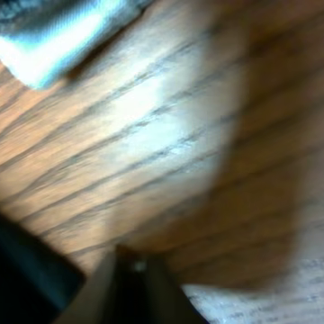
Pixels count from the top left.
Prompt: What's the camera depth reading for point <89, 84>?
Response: approx. 8.9 centimetres

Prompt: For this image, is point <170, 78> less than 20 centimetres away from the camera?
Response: yes

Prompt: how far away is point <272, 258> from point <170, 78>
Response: approx. 6.1 centimetres

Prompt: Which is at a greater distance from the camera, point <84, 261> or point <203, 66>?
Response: point <84, 261>

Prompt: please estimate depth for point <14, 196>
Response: approx. 10.3 centimetres

